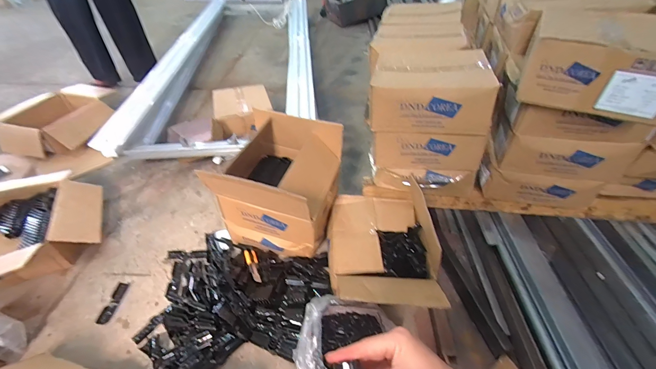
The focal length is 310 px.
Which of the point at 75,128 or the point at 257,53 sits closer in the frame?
the point at 75,128

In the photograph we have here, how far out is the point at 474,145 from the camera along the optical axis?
86.2 cm

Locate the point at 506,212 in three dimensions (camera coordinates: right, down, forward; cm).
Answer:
(63.4, 10.1, 108.3)

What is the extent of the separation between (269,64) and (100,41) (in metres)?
0.96

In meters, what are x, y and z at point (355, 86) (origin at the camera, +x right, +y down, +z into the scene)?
(0.176, -0.620, 1.927)

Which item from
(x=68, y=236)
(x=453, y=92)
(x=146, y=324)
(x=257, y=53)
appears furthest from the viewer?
(x=257, y=53)

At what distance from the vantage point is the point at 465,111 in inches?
30.75

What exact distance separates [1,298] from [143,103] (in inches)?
40.00

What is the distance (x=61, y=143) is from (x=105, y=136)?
11.62 inches

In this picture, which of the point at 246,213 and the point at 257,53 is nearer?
the point at 246,213

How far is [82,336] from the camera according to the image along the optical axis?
84.7 cm

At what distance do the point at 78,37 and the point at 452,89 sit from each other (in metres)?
1.97

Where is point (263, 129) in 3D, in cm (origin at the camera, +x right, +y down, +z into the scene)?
(-22.0, -18.7, 103.3)

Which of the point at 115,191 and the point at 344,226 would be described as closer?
the point at 344,226

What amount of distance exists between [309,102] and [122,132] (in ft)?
2.68

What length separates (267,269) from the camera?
960 mm

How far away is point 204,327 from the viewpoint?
81.1 cm

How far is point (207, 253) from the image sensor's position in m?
1.03

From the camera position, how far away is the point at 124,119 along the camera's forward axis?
1408mm

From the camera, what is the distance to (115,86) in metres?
1.87

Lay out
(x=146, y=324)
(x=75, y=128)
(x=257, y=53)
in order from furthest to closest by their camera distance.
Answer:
(x=257, y=53)
(x=75, y=128)
(x=146, y=324)

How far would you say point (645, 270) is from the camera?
966 millimetres

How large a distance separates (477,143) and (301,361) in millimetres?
734
